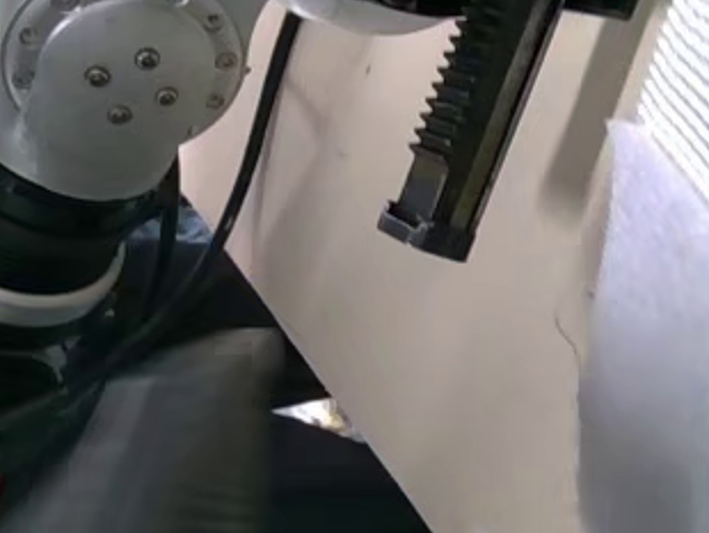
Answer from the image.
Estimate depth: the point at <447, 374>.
Approx. 7.1 inches

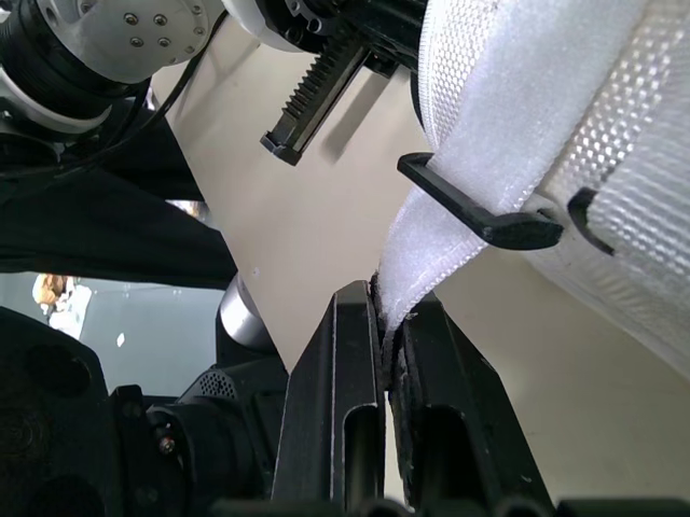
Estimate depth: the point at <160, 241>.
Approx. 30.4 inches

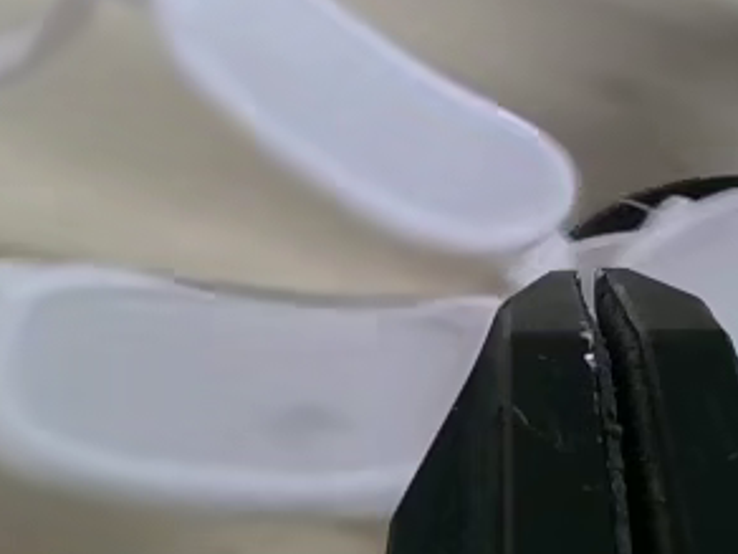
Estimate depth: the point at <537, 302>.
Approx. 3.3 inches

